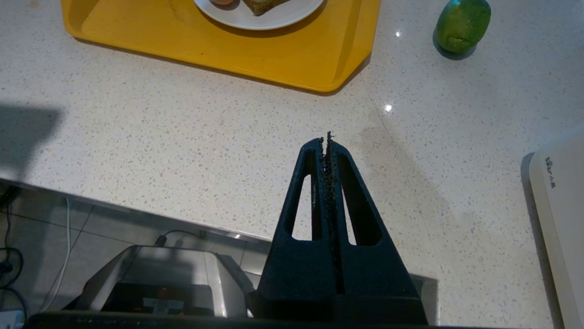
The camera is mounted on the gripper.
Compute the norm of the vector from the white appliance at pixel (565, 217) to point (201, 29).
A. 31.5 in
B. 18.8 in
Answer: B. 18.8 in
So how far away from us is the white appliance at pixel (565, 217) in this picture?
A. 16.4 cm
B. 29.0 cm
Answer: B. 29.0 cm
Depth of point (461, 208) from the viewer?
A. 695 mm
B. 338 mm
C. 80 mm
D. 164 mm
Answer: B. 338 mm
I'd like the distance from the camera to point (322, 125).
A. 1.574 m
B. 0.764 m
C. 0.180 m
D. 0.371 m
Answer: D. 0.371 m
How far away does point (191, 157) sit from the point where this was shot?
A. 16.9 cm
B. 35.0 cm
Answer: B. 35.0 cm
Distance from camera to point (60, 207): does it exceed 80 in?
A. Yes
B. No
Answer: B. No
